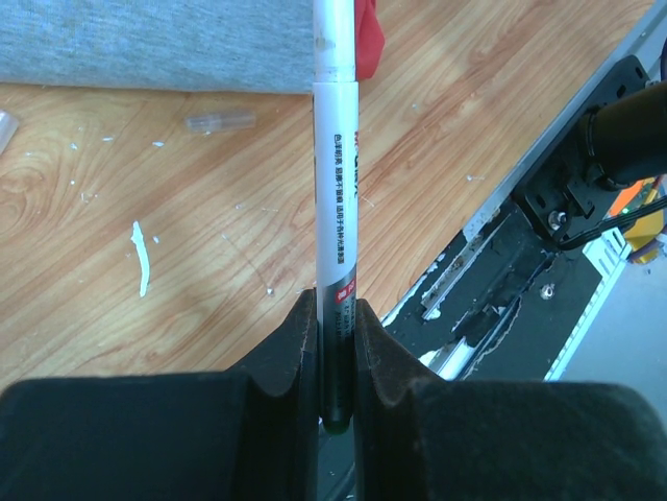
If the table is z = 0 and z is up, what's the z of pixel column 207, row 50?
1.1 in
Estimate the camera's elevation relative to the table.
8.1 in
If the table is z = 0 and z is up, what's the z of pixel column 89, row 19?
1.2 in
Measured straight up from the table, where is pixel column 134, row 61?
1.1 in
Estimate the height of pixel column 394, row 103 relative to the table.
0.0 in
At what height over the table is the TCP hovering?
2.6 in
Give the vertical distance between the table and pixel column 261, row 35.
1.2 in
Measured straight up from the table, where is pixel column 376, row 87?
0.0 in
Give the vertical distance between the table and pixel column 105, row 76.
0.8 in
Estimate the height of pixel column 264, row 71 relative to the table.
1.0 in
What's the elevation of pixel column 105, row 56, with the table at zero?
1.1 in
